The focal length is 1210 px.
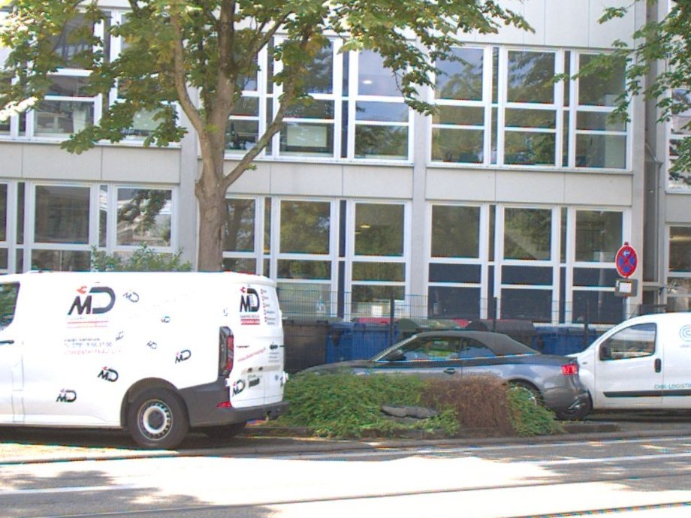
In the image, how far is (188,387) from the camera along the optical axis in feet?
44.1

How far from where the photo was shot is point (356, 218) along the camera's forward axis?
1159 inches

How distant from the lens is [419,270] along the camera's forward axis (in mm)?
29401

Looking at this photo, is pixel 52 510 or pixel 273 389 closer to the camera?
pixel 52 510

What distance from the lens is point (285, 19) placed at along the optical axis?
55.7 feet

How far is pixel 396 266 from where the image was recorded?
32865 mm

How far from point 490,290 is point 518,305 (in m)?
4.62

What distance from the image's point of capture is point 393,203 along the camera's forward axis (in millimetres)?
31558

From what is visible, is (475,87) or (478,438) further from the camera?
(475,87)

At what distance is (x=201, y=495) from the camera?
30.7 ft

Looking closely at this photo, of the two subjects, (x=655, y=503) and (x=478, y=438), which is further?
(x=478, y=438)

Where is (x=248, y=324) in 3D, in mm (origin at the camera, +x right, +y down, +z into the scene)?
(-1089, 703, 13639)

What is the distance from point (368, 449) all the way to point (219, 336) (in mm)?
2031

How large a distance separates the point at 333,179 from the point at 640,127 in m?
7.73

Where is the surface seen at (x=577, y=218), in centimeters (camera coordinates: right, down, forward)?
(574, -97, 2986)

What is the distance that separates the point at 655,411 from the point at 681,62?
10267 millimetres

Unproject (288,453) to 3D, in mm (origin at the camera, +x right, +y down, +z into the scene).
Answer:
(-595, 1956, 12717)

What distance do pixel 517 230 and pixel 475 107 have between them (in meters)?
4.16

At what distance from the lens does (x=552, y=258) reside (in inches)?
1175

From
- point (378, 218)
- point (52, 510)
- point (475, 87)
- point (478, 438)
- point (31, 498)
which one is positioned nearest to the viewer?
point (52, 510)

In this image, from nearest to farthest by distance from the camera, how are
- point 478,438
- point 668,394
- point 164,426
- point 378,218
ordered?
point 164,426 < point 478,438 < point 668,394 < point 378,218

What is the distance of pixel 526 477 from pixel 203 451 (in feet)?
12.5

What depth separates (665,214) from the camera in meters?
34.0
